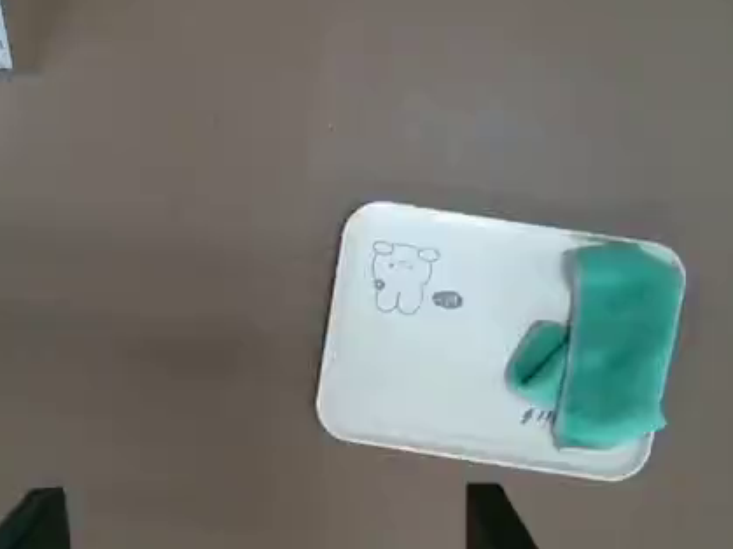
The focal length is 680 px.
(1) Need depth of point (711,158) from the camera.
Solution: 619 mm
(2) From where this photo was taken, how far away is point (151,497)?
Solution: 629 mm
(3) Give me the depth of point (653,403).
Solution: 600 mm
